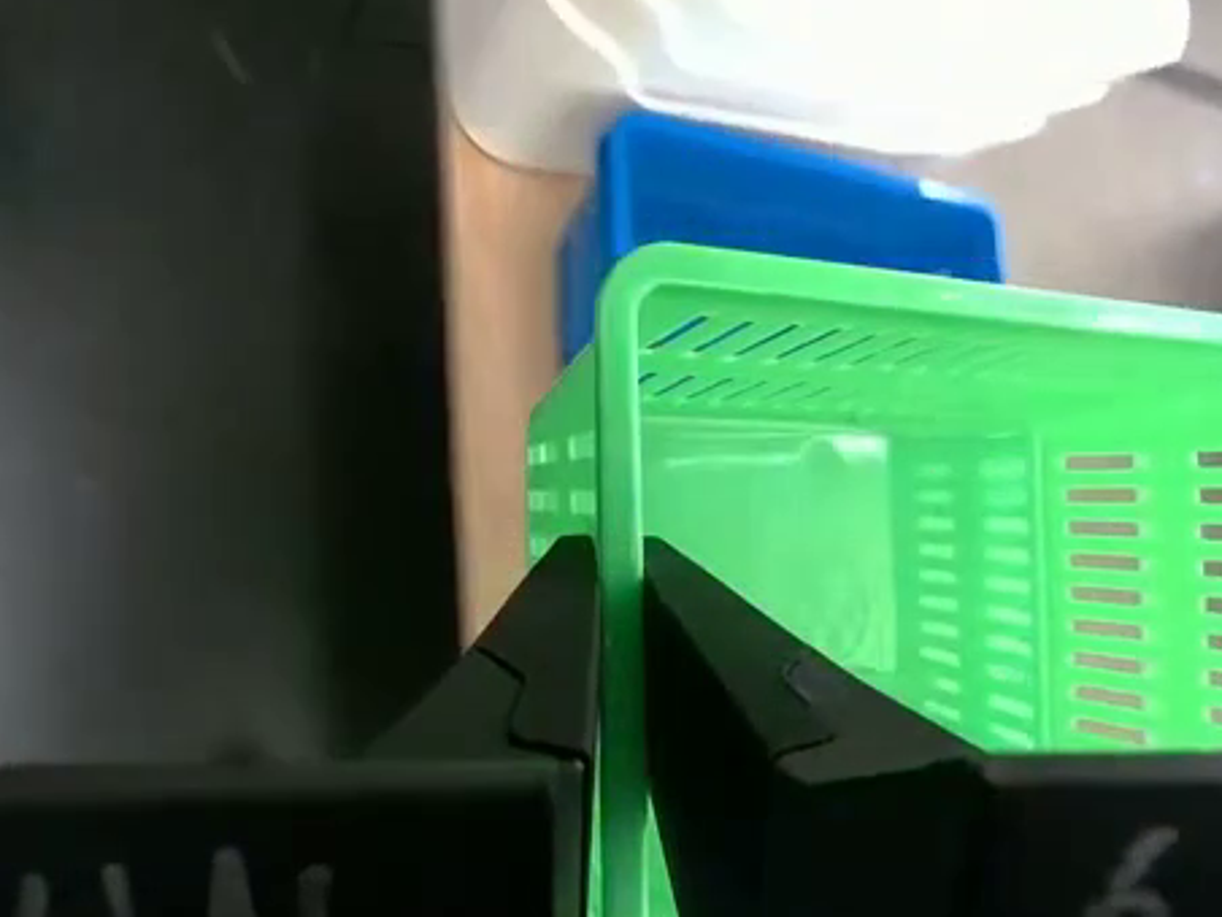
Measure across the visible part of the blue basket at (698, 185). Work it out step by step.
True size ≈ 11.8 cm
Opposite edges: (564, 244), (918, 179)
Size in the image = sqrt((918 - 564)^2 + (244 - 179)^2) = 360 px
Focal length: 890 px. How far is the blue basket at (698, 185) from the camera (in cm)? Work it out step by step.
Depth = focal length * true size / size in the image = 890 * 11.8 / 360 = 29.2 cm
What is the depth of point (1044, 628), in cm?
18.2
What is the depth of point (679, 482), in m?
0.18
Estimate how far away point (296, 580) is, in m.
0.38
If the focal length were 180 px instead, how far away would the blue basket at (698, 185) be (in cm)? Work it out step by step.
Depth = focal length * true size / size in the image = 180 * 11.8 / 360 = 5.9 cm
